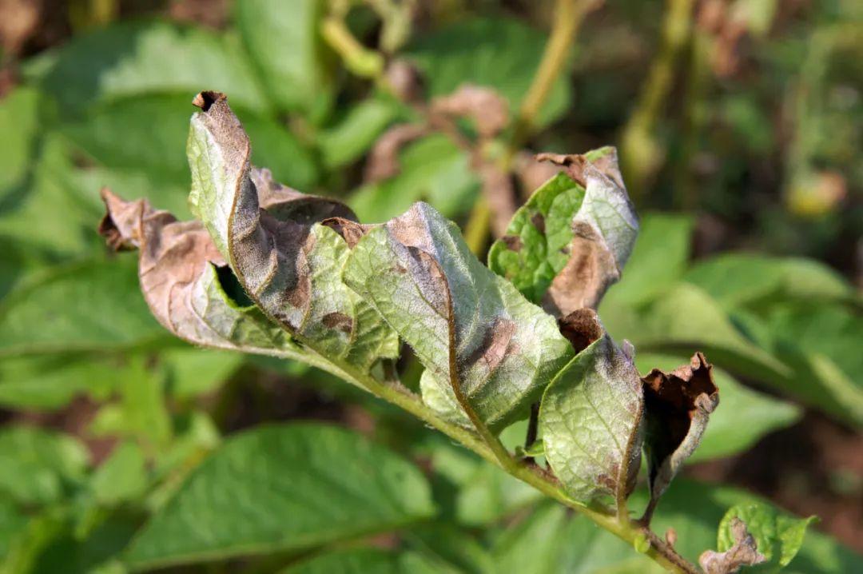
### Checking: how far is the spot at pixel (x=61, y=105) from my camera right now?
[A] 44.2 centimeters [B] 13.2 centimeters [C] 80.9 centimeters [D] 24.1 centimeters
[A]

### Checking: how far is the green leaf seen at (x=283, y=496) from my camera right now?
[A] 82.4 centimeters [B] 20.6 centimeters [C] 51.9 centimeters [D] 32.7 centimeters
[D]

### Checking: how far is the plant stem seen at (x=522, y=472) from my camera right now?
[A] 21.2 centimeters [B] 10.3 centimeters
[A]

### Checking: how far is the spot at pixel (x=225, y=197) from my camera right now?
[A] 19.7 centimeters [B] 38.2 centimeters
[A]

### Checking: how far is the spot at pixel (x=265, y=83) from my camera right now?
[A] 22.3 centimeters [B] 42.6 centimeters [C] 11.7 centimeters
[B]

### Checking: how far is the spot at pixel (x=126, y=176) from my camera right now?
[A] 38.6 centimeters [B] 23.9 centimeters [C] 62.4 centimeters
[A]

